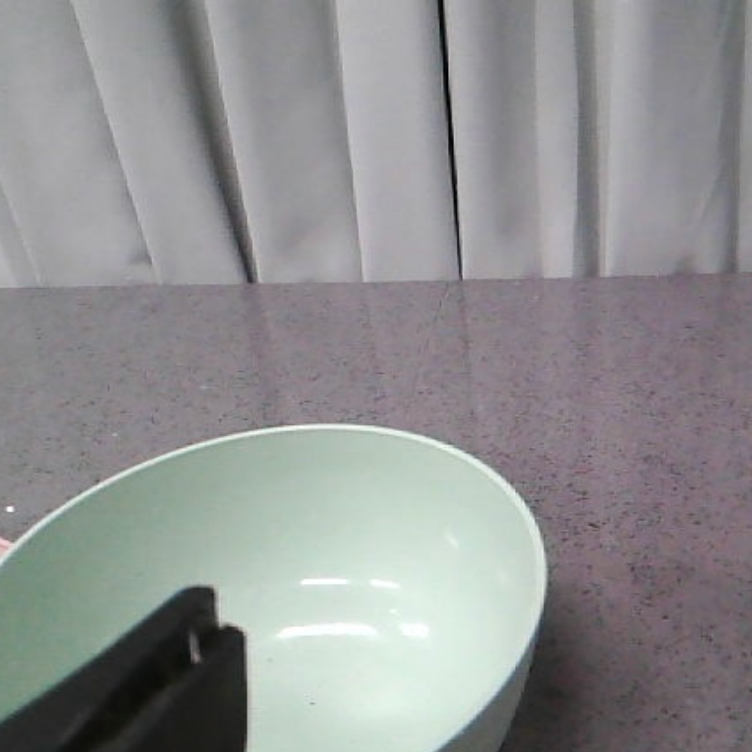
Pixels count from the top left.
Camera view: the bowl at (375,560) left or right of the gripper?

left

How far ahead of your fingertips is the bowl at (375,560), counting only the way the gripper faces, in inches?

9.8

